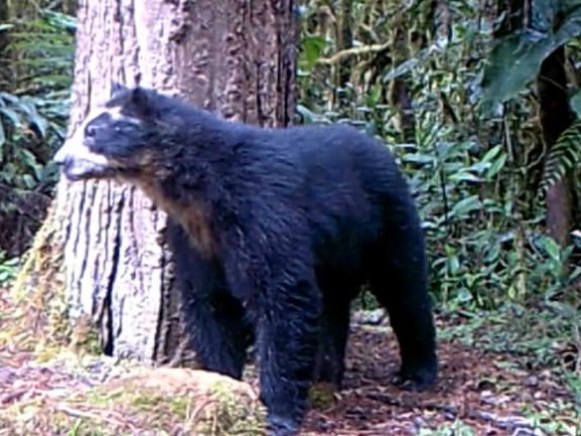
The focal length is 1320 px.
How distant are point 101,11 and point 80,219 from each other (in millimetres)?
857

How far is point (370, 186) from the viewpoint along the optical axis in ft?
17.8

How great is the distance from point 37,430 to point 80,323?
5.06 ft

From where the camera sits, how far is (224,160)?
15.8 feet

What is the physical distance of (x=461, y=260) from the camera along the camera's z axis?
299 inches

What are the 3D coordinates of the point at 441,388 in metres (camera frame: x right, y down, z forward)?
(0.65, 0.73, 5.68)

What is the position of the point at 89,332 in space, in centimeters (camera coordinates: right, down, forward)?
(-81, 46, 539)

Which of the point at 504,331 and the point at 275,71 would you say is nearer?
the point at 275,71

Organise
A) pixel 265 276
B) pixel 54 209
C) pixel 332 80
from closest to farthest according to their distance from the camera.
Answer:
1. pixel 265 276
2. pixel 54 209
3. pixel 332 80

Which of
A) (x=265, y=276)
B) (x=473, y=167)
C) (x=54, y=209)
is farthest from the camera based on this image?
(x=473, y=167)

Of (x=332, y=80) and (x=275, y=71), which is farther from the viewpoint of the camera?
(x=332, y=80)

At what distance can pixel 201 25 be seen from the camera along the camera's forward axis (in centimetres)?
523

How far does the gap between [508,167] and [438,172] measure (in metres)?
0.53

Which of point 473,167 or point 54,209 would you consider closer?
point 54,209

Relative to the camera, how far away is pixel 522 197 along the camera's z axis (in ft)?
26.8

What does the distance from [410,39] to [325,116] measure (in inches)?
61.1

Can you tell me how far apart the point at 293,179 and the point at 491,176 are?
3084 mm

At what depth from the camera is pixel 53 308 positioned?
217 inches

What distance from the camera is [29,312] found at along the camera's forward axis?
221 inches

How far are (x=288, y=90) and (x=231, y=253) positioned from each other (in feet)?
3.46

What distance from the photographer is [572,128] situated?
746 centimetres

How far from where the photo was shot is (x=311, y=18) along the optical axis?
36.9ft

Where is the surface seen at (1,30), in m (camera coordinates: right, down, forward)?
(-1.74, -1.13, 8.02)
